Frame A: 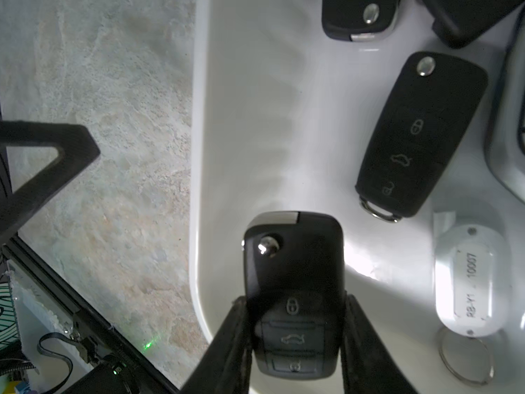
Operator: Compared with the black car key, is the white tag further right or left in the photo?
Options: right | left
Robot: right
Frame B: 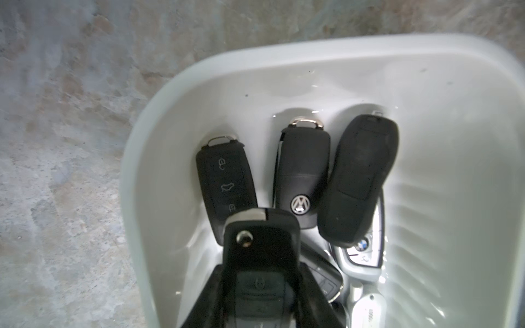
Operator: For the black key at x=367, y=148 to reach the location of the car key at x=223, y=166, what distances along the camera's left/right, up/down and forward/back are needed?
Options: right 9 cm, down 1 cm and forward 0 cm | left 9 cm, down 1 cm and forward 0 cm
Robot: left 9 cm, down 1 cm and forward 0 cm
